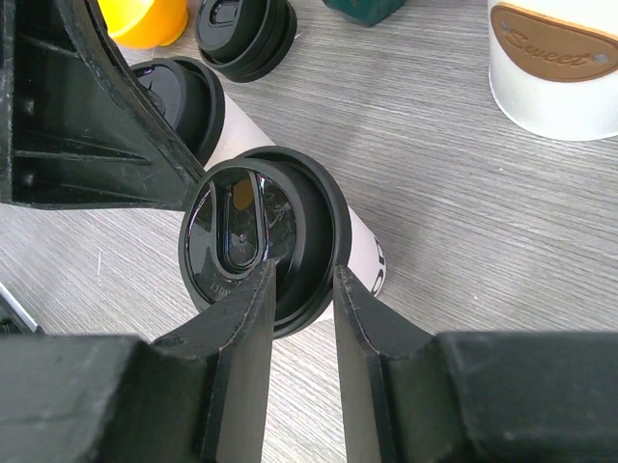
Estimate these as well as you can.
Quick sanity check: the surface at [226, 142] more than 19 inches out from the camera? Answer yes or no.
No
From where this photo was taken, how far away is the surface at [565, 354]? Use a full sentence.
Along the camera's viewing axis, the surface at [565, 354] is 33 millimetres out.
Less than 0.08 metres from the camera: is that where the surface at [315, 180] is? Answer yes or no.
No
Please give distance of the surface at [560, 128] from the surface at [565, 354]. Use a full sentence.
In the real scene, the surface at [560, 128] and the surface at [565, 354] are separated by 229 millimetres, point to point.
